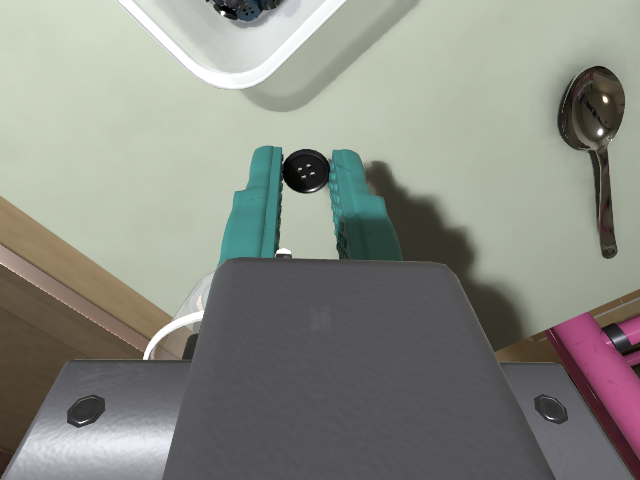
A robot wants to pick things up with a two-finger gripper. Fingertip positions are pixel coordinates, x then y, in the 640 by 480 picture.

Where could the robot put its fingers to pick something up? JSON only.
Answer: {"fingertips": [[573, 171], [615, 155]]}

